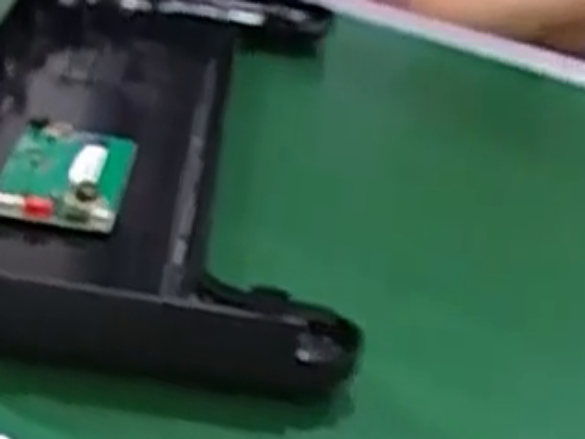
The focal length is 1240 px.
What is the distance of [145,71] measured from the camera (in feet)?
2.750

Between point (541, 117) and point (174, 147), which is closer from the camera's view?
point (174, 147)

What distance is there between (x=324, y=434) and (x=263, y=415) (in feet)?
0.090

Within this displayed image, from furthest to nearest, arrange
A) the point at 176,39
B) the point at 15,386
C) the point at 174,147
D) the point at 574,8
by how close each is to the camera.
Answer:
the point at 574,8 > the point at 176,39 > the point at 174,147 > the point at 15,386

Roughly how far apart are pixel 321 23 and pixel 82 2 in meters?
0.175

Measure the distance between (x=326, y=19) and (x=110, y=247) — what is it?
1.174 feet

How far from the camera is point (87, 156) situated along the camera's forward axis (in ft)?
2.153

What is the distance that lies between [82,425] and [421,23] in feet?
2.213

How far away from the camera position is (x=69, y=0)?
917 millimetres

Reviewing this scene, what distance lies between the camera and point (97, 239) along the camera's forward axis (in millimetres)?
596

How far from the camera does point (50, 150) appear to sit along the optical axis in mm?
664

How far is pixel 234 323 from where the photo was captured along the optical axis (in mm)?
485

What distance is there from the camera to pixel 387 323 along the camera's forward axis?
109.2 centimetres

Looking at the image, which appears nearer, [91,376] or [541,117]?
[91,376]

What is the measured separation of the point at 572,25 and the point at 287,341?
652 millimetres

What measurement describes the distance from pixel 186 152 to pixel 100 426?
0.266 meters

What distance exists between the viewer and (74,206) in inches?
23.60

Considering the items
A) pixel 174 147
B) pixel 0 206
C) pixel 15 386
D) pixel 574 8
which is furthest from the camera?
pixel 574 8

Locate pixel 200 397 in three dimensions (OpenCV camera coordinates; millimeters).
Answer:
(-37, 73, 505)

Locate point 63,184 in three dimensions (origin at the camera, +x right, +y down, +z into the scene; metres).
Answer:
(-0.117, -0.018, 0.628)

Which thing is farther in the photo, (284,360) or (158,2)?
(158,2)

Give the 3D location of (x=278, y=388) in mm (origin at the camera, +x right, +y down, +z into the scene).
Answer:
(-6, 68, 502)

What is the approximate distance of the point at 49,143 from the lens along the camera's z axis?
66.8cm
